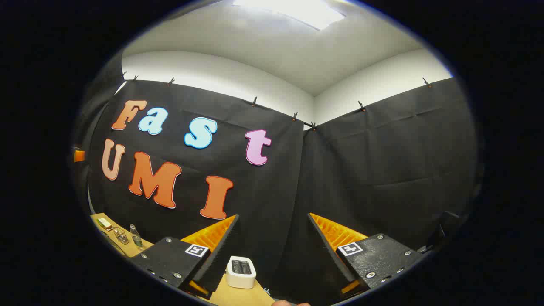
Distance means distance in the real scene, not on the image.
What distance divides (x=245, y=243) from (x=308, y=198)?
1.748 feet

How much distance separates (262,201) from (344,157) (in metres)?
0.58

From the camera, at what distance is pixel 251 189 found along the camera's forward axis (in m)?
0.80

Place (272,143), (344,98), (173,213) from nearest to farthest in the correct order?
(173,213), (272,143), (344,98)

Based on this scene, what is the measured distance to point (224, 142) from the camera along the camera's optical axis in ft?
2.57

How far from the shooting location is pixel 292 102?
2.04 m

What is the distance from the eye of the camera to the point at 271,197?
82.9 cm

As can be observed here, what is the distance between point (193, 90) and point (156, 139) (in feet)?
1.59

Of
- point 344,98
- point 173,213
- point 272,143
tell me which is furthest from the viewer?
point 344,98

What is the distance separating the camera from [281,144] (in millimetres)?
950

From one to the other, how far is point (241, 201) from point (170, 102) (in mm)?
926

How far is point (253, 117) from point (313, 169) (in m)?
0.58

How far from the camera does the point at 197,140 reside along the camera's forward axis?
2.342ft

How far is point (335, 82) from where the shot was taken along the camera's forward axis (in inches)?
67.75

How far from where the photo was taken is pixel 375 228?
415 mm

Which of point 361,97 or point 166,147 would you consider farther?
point 361,97

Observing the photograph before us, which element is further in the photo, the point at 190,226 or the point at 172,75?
the point at 172,75

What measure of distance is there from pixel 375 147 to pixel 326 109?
1.46 m

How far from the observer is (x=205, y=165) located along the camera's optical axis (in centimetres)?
70.9

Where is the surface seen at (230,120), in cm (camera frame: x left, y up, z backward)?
(27.6, 26.5, -82.7)

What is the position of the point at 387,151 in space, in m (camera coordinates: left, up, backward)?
(-0.570, 0.025, -0.496)

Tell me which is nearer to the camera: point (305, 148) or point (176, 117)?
point (176, 117)

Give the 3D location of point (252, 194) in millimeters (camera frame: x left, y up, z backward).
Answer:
(120, -258, -789)
